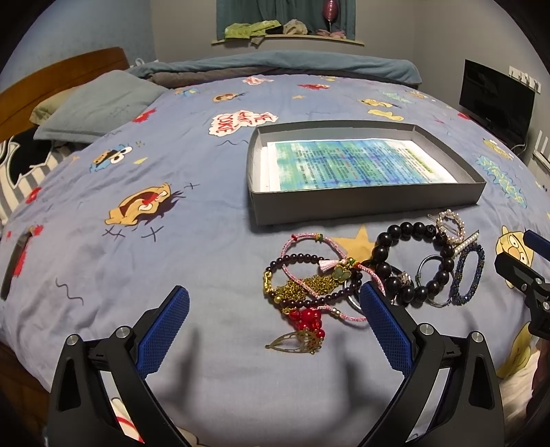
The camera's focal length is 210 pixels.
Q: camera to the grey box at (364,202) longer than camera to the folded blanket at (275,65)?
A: no
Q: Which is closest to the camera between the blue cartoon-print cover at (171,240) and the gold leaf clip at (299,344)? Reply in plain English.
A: Of the blue cartoon-print cover at (171,240) and the gold leaf clip at (299,344), the camera is closer to the gold leaf clip.
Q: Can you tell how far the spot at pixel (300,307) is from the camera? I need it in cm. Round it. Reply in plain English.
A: Along the camera's viewing axis, the spot at pixel (300,307) is 14 cm out.
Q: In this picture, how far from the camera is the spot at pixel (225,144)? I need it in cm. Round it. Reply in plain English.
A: The z-distance from the camera to the spot at pixel (225,144) is 34 cm.
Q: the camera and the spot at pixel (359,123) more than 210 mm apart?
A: yes
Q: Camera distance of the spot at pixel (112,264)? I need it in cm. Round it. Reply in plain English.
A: Seen from the camera, the spot at pixel (112,264) lies at a depth of 17 cm.
